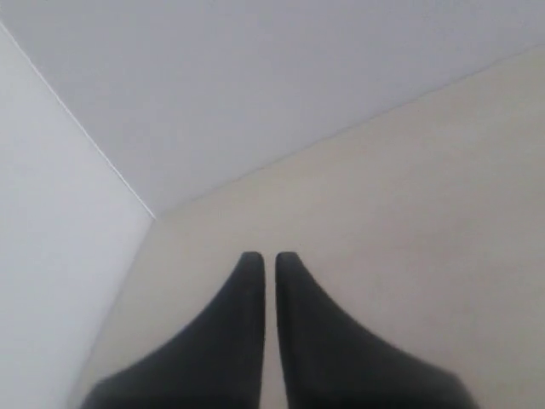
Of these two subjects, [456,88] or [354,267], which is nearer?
[354,267]

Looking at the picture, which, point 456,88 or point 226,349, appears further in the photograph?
point 456,88

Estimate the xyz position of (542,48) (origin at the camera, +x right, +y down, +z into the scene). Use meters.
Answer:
(0.379, -0.192, 0.592)

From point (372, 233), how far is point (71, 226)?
1.275ft

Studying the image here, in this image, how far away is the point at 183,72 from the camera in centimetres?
59.5

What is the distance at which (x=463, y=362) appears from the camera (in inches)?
11.39

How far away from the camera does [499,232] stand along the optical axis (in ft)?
1.197

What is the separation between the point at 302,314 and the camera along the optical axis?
0.081 meters

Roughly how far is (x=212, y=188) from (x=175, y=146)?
95 mm

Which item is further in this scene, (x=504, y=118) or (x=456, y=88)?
(x=456, y=88)

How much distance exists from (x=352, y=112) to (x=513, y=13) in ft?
0.801

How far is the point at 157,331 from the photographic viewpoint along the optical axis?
0.483m

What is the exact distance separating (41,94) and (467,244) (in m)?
0.556

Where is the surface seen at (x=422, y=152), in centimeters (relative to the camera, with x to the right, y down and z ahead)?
(18.8, -4.0, 52.1)

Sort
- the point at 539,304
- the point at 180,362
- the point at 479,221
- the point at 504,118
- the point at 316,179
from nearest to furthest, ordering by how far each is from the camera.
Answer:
1. the point at 180,362
2. the point at 539,304
3. the point at 479,221
4. the point at 504,118
5. the point at 316,179

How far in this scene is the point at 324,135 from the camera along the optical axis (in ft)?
2.156

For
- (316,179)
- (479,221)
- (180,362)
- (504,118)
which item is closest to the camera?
(180,362)

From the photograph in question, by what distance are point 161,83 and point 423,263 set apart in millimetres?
429

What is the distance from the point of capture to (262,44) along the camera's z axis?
0.580m

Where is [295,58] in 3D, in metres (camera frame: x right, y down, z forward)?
(0.034, -0.178, 0.590)

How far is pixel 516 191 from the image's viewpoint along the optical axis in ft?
1.294

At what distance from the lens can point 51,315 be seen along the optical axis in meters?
0.493

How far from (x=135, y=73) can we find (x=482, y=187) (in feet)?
1.527
